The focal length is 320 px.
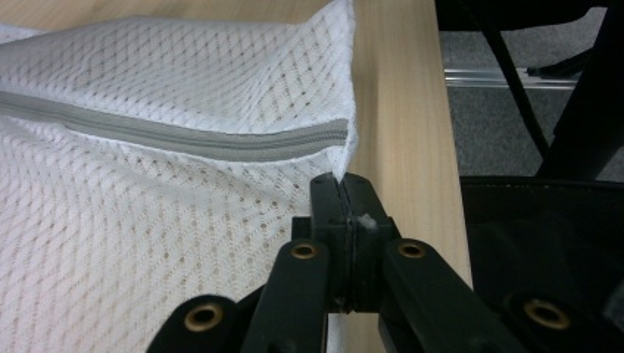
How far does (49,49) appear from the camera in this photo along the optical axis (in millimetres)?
201

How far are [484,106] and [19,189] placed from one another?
3.411 feet

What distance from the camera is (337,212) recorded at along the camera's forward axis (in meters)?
0.081

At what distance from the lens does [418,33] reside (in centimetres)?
20.8

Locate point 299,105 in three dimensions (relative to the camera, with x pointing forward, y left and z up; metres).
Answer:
(0.152, 0.005, 0.034)

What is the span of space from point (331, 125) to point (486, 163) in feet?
2.675

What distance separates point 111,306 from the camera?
11.4 centimetres

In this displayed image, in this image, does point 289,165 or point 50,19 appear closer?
point 289,165

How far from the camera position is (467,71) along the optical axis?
3.268 ft

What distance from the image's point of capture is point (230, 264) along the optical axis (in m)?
0.114

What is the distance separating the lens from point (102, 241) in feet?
0.438

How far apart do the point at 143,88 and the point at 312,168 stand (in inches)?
4.61

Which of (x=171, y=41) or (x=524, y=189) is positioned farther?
(x=524, y=189)

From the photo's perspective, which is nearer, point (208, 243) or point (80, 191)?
point (208, 243)

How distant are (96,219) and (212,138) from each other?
0.063 meters

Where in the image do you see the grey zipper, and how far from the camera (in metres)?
[183,136], 0.161 metres

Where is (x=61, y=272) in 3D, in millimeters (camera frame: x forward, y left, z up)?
(127, 100, -39)

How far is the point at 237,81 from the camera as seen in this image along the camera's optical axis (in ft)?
0.578
